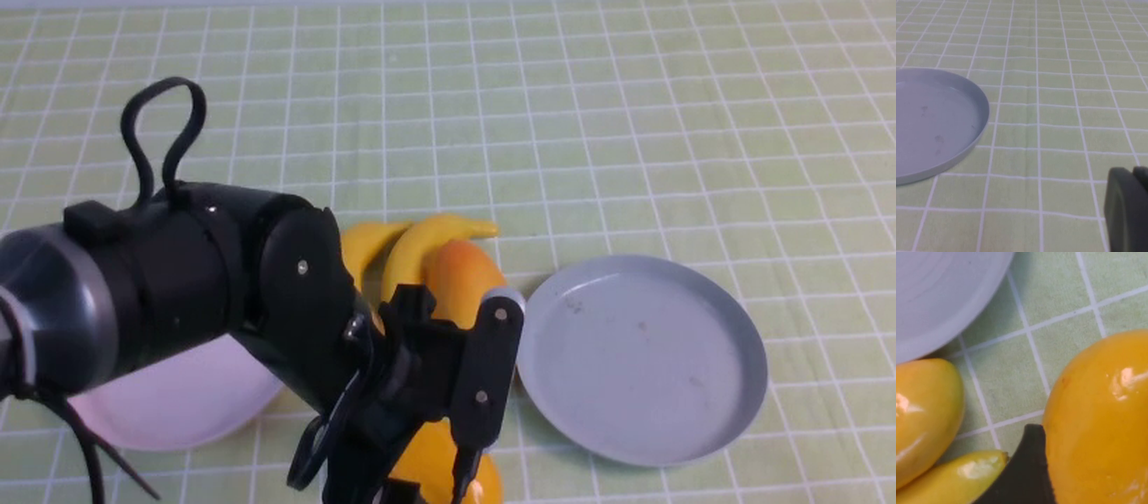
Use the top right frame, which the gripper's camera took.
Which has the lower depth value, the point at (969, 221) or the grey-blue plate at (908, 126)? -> The point at (969, 221).
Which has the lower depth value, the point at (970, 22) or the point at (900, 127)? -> The point at (900, 127).
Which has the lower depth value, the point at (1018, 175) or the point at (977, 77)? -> The point at (1018, 175).
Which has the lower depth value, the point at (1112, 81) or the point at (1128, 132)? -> The point at (1128, 132).
